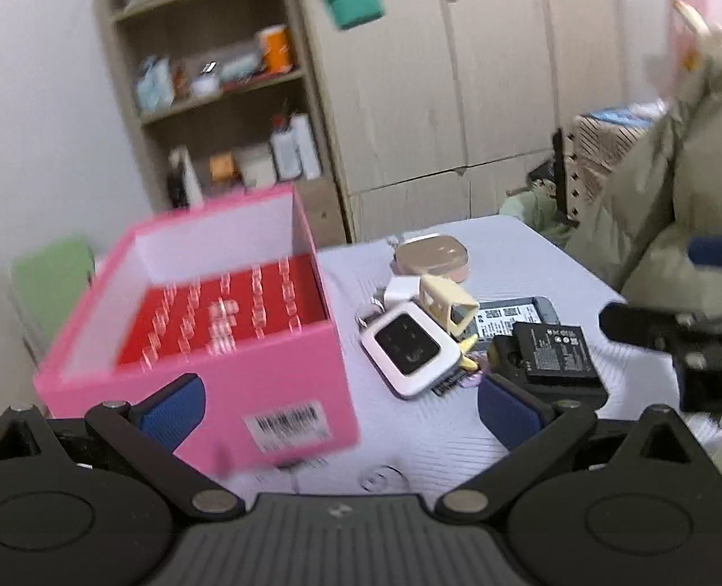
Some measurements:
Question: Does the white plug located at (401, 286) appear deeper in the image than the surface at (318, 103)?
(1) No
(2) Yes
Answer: 1

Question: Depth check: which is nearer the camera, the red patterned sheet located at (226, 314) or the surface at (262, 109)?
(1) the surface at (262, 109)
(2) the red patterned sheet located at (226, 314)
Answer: 2

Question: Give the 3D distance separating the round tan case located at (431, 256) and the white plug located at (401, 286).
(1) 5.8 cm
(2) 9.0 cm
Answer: 1

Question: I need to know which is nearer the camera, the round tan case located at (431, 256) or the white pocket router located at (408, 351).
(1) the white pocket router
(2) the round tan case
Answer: 1

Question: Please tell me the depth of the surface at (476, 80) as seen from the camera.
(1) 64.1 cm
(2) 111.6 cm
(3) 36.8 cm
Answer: 2

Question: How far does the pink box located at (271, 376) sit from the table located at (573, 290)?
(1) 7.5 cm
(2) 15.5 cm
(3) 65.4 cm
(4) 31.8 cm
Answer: 4

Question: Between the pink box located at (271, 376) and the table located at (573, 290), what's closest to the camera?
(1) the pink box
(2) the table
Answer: 1

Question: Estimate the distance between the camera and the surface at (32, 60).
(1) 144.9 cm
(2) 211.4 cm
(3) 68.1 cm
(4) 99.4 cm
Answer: 4

